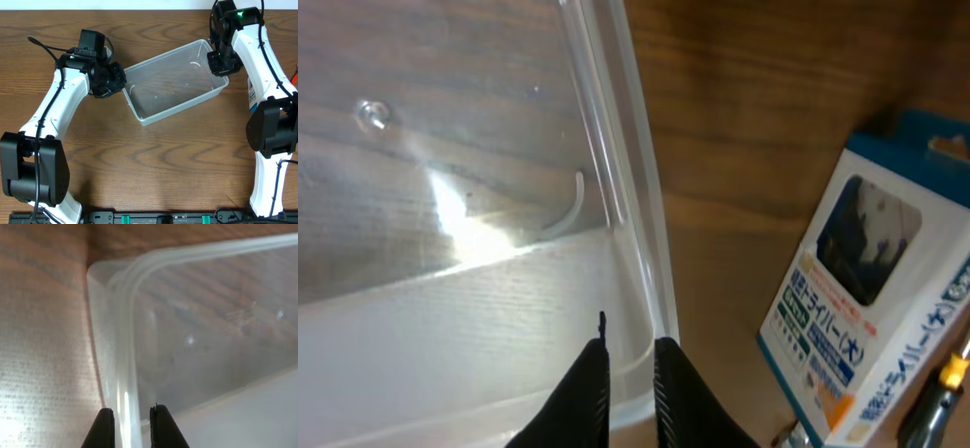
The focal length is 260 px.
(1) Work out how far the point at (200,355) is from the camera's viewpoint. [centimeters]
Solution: Estimated at 22.7 centimeters.
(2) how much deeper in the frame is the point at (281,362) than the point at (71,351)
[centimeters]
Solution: 10.9 centimeters more distance.
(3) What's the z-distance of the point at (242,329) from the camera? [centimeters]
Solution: 24.2 centimeters from the camera.
